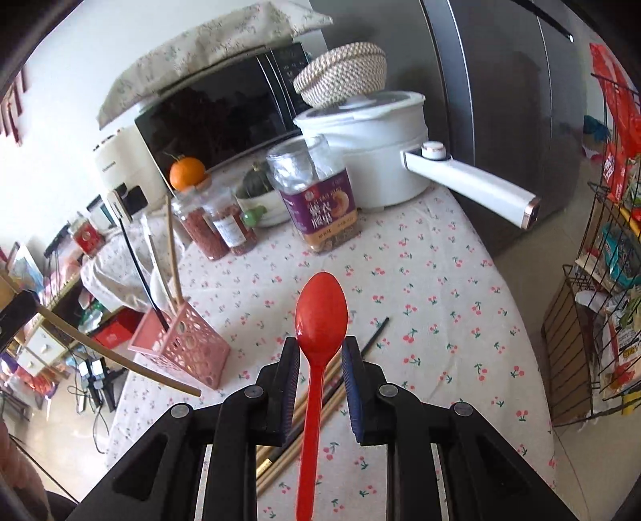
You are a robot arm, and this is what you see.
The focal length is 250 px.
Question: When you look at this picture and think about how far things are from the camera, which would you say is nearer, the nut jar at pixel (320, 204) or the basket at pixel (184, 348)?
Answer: basket

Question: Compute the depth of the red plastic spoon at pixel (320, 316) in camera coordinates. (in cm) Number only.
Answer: 12.0

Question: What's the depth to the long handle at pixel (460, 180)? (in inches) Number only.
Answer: 9.8

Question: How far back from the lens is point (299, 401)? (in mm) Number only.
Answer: 230

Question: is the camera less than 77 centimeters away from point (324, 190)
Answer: Yes

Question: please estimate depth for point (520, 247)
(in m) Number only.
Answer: 0.609

